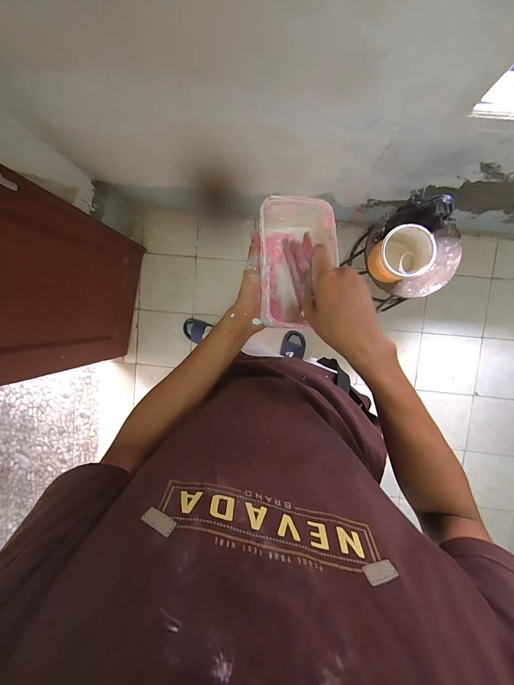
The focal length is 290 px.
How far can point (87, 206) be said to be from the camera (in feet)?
3.98

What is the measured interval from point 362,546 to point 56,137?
4.649 ft

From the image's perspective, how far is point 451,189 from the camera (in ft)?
3.42

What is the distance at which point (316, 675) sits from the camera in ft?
0.45

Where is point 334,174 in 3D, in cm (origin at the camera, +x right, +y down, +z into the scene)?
(28.0, -60.4, 102.9)

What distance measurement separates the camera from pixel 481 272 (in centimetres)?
144.6

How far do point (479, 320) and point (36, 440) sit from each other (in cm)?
254.6

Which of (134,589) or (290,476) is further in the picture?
(290,476)

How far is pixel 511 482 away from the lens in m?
1.61

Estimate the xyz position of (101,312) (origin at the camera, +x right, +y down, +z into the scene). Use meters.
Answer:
(-0.654, -0.124, 1.205)

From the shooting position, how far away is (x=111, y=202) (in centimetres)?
135.9

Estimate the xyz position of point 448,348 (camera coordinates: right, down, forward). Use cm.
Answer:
(98.1, 3.1, 146.6)

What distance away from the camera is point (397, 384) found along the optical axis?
322 mm

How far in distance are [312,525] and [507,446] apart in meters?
1.92

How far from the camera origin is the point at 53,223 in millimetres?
921

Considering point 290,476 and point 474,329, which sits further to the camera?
point 474,329

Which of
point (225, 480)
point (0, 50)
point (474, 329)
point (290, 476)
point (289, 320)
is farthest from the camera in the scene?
point (474, 329)

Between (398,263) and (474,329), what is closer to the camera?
(398,263)

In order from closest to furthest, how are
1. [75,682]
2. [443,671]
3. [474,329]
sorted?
[75,682], [443,671], [474,329]

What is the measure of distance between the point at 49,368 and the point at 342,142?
4.134 ft

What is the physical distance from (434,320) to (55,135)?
184.8cm

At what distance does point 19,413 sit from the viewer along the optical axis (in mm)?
1697

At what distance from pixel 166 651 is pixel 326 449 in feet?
0.75
